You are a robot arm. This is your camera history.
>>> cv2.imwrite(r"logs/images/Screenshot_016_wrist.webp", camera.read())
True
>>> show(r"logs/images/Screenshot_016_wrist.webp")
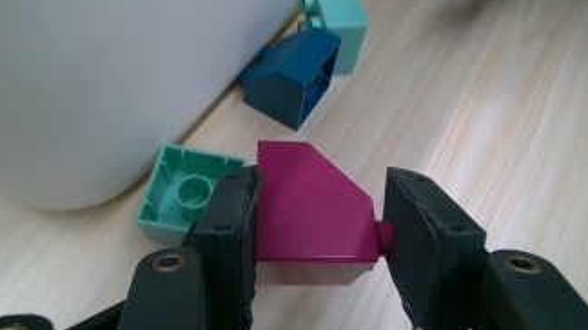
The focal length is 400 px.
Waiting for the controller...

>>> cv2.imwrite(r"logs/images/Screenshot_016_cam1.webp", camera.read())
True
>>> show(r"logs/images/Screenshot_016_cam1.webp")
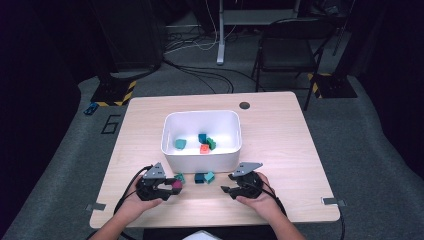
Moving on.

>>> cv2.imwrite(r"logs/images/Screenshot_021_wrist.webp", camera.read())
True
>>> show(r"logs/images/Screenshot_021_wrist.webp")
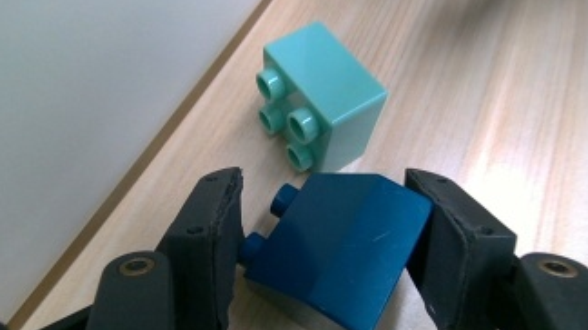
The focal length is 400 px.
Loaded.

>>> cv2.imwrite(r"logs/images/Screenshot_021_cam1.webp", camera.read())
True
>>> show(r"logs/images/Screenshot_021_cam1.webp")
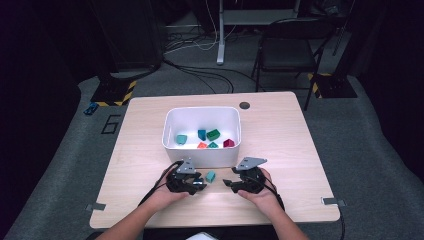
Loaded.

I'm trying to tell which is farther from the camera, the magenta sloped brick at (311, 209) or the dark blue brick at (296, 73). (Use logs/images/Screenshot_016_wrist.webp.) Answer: dark blue brick
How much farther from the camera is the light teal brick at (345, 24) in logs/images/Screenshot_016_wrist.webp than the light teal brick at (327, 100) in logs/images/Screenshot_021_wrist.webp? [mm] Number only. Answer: 68
